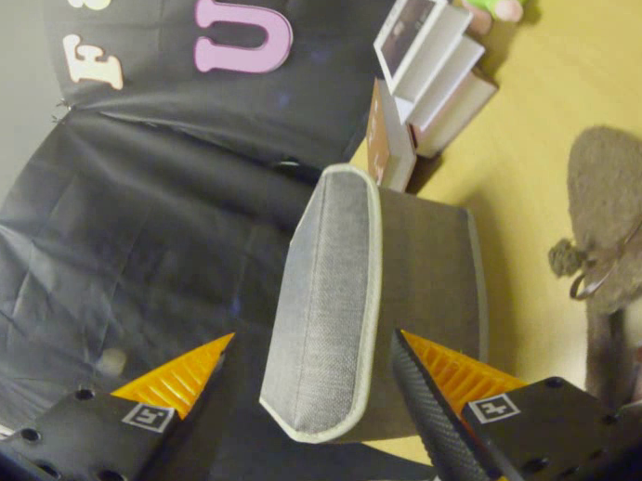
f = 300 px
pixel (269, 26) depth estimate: 62.1 centimetres
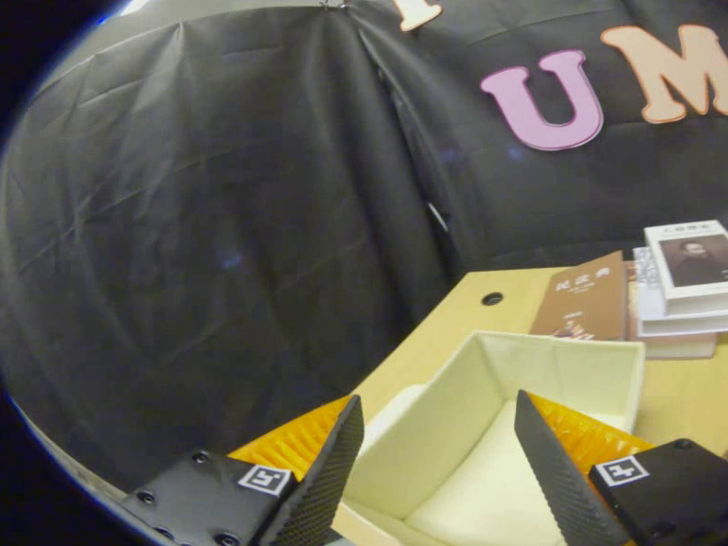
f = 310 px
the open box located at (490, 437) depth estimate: 30.8 centimetres
